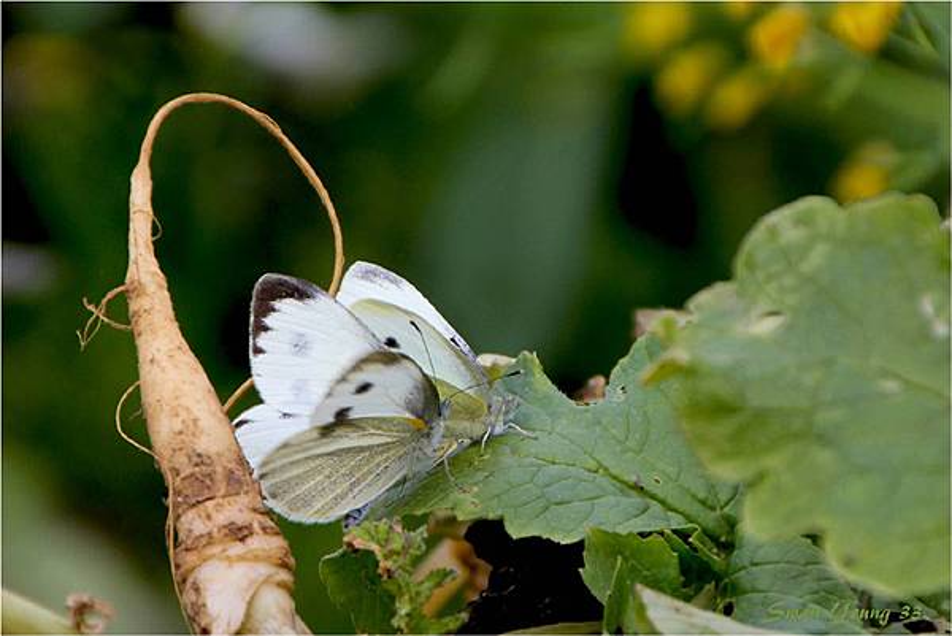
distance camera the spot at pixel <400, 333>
43.5 cm
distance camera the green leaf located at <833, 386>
32.7 cm
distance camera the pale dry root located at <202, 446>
40.6 cm
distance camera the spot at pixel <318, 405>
40.4 cm
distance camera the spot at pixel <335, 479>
42.3 cm
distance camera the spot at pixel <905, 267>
33.2 cm
